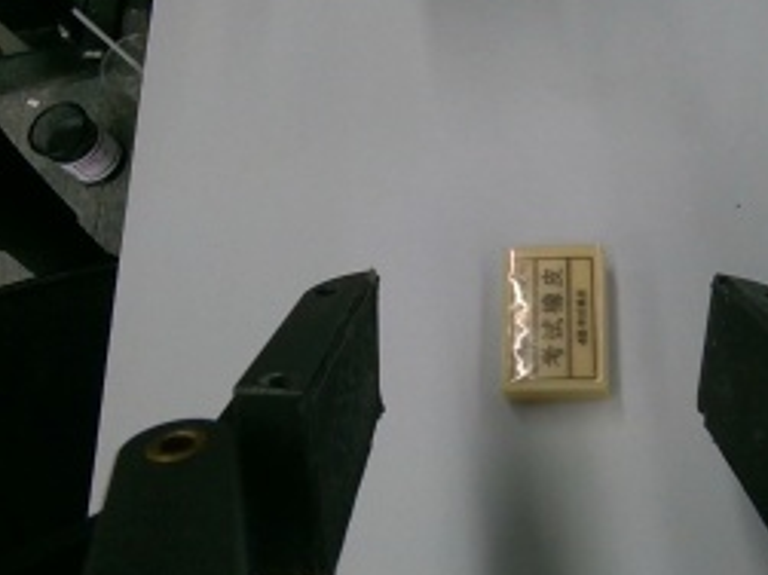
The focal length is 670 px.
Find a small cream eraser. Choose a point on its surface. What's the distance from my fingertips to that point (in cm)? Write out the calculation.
Where the fingertips would meet: at (528, 323), depth ≈ 11.2 cm
Small cream eraser: at (555, 282), depth ≈ 14.5 cm
Ahead = object depth - fingertip depth = 14.5 - 11.2 = 3.3 cm
Right of the fingertips ≈ 0.9 cm
Down from the fingertips ≈ -0.6 cm
Total distance = √(ahead² + right² + down²) = √(3.3² + 0.9² + (-0.6)²) = 3.5 cm
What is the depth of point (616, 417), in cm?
14.5
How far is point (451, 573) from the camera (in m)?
0.139
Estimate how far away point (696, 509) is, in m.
0.136
